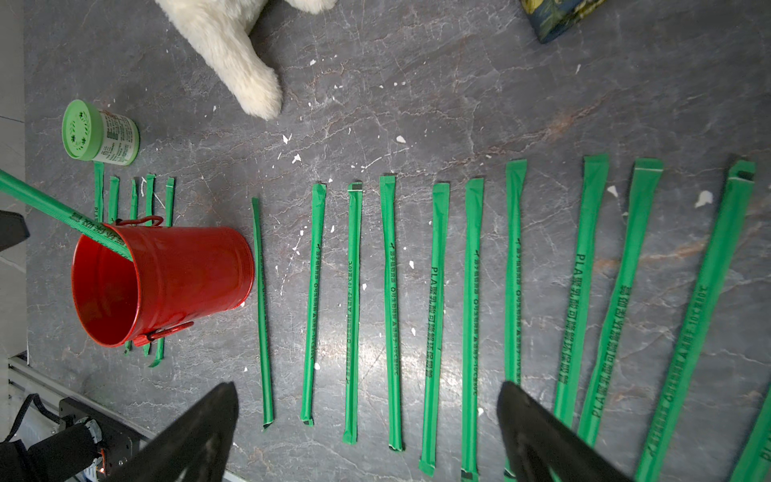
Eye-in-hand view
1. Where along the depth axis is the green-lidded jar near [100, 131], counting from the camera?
32.9 centimetres.
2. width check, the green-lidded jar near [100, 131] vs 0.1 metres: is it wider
No.
